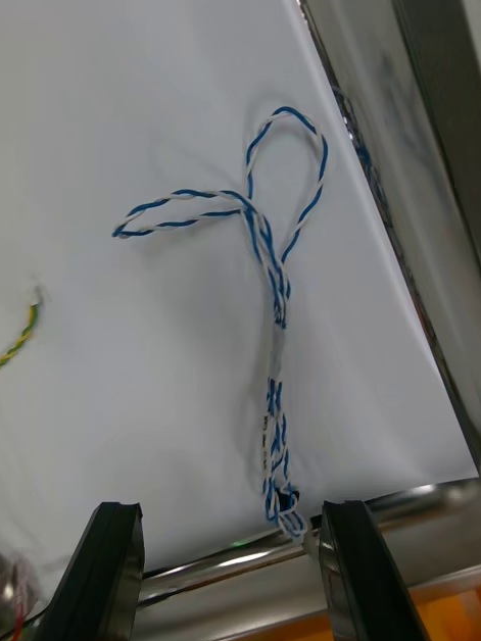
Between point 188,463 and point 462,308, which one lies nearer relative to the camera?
point 462,308

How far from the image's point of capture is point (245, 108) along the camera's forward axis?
11.1 cm

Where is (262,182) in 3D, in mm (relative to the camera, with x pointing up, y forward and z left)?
(41, 119, -7)

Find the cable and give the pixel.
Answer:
(276,298)

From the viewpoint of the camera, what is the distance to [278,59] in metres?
0.106

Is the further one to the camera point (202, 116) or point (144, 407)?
point (144, 407)

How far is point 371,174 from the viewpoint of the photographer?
116 millimetres

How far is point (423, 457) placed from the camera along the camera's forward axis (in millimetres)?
157

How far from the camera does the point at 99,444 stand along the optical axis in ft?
0.522

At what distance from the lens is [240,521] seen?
174 mm

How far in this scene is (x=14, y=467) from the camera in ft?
0.543

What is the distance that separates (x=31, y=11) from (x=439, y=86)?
10.3cm

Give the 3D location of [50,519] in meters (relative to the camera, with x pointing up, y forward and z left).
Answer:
(-0.089, 0.177, 0.085)

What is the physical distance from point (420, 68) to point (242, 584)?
7.50 inches

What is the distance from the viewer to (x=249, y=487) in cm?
16.6

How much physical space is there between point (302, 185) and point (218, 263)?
3.5cm

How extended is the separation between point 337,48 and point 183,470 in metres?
0.152

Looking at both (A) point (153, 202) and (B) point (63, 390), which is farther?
(B) point (63, 390)
